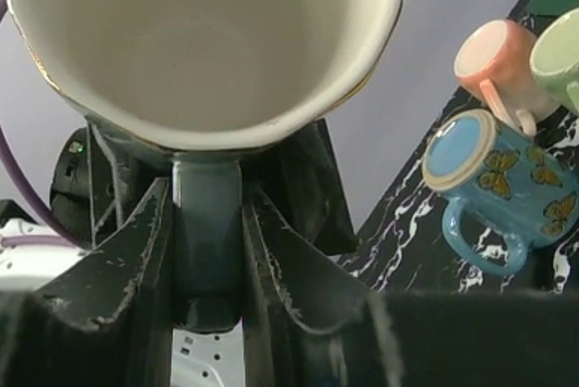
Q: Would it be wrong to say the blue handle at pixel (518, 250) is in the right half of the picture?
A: no
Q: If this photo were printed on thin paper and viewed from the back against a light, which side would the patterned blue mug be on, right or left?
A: left
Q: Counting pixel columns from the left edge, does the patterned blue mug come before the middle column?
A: no
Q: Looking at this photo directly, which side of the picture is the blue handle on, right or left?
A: right
